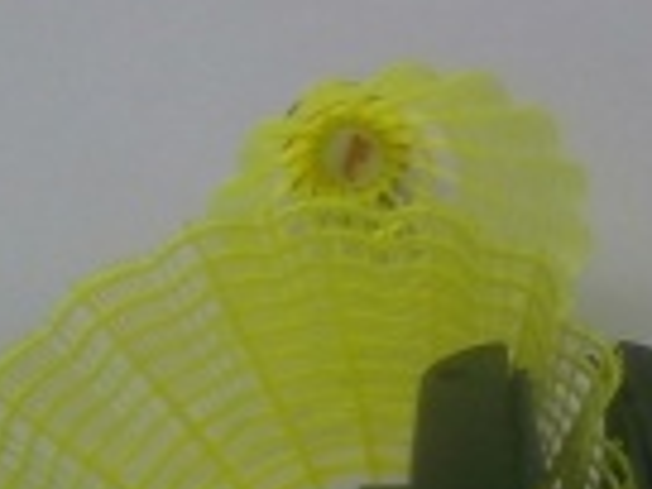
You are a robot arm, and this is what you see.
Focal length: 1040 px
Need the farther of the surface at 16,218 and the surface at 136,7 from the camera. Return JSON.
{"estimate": "surface at 136,7"}
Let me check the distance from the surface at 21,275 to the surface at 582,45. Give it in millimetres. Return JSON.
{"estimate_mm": 148}
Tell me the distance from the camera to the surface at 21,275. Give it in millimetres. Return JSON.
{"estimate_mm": 236}
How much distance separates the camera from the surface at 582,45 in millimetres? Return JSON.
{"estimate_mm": 269}
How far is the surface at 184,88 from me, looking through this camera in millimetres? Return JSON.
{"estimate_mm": 281}
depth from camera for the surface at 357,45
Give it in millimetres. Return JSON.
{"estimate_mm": 284}
